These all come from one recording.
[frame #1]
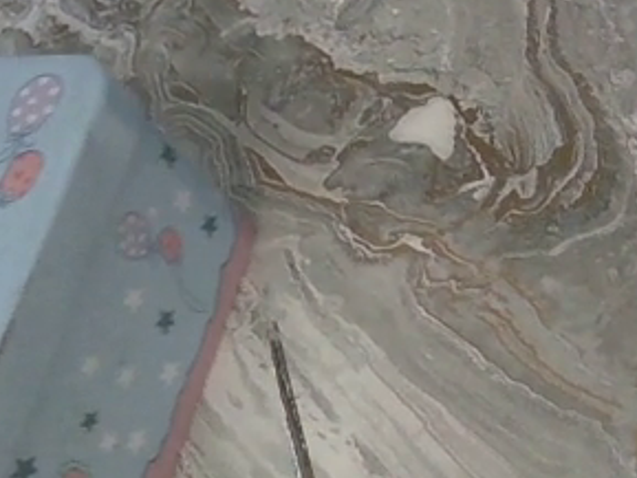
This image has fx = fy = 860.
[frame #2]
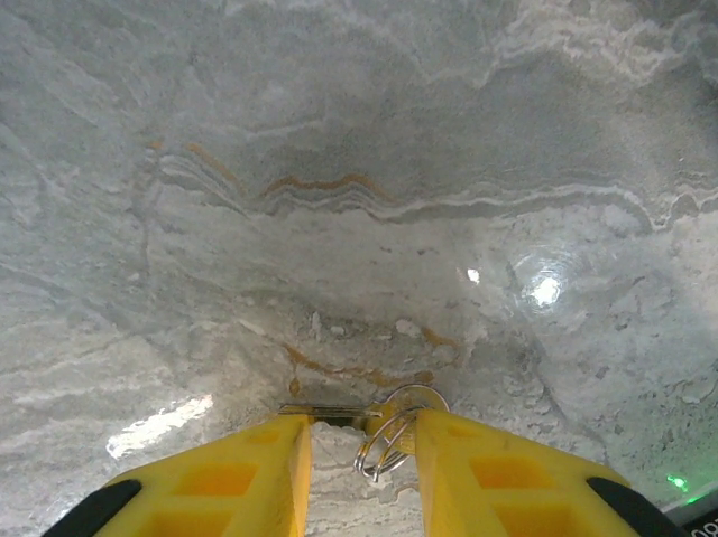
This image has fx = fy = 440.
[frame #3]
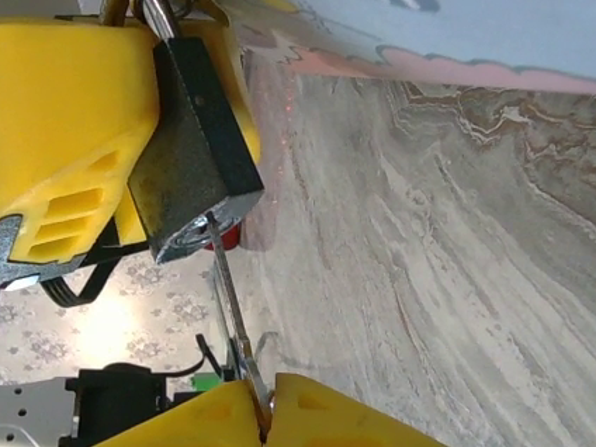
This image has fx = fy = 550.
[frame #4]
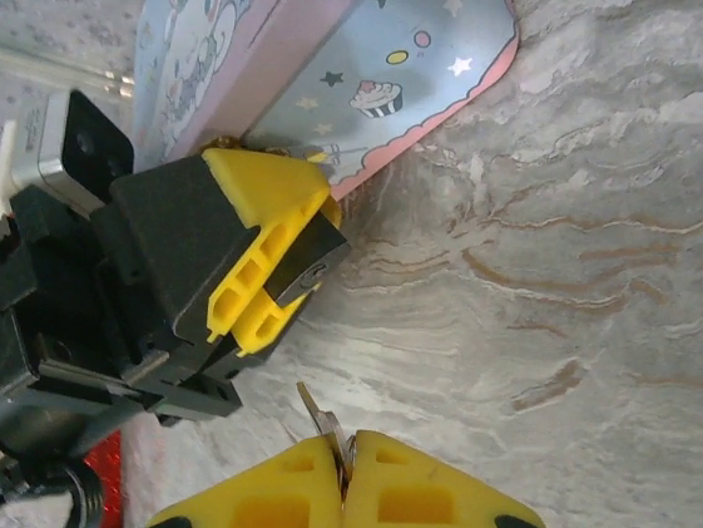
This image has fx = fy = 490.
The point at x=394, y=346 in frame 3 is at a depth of twenty-one centimetres.
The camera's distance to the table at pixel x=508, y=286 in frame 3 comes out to fourteen centimetres.
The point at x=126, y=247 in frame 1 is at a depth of twenty centimetres.
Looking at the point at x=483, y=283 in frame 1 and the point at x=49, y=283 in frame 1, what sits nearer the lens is the point at x=49, y=283 in frame 1.
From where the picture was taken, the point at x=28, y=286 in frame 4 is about eleven centimetres away.
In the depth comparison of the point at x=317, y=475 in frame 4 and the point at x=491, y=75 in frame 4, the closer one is the point at x=317, y=475 in frame 4.
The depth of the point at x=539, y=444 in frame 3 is thirteen centimetres.
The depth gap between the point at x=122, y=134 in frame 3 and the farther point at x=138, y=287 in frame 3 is sixty-three centimetres.
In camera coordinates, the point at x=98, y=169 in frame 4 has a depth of seventeen centimetres.
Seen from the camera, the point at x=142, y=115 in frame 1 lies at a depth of twenty centimetres.
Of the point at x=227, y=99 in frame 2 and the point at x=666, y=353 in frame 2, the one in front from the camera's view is the point at x=227, y=99 in frame 2.
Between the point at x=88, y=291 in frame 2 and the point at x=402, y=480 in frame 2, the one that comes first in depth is the point at x=88, y=291 in frame 2.
